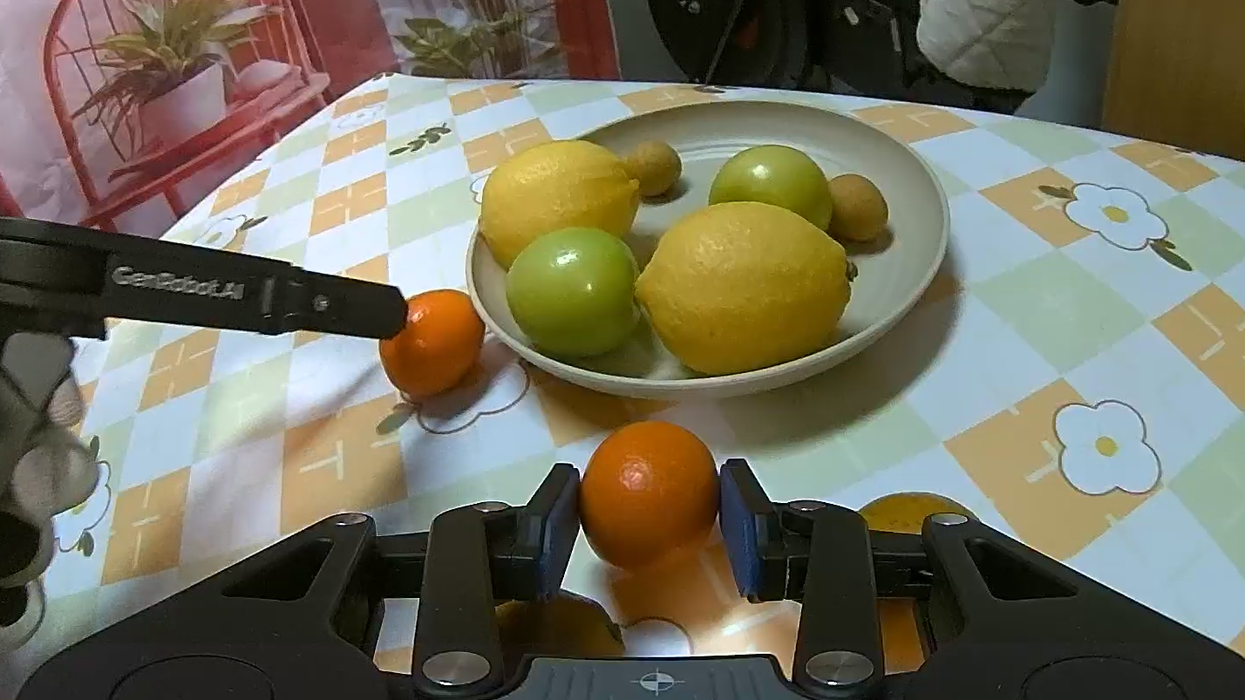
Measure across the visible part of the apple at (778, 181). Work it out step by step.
Physical size ≈ 4.2 cm
Opposite edges: (720, 168), (830, 194)
Size in pixels = √((830 - 720)² + (194 - 168)²) = 113 px
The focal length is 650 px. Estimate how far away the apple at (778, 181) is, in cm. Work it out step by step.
Distance = focal length × physical size / size in pixels = 650 × 4.2 / 113 = 24.2 cm
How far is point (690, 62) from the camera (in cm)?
133.6
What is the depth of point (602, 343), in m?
0.219
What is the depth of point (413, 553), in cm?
9.0
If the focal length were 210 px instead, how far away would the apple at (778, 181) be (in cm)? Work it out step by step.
Distance = focal length × physical size / size in pixels = 210 × 4.2 / 113 = 7.8 cm
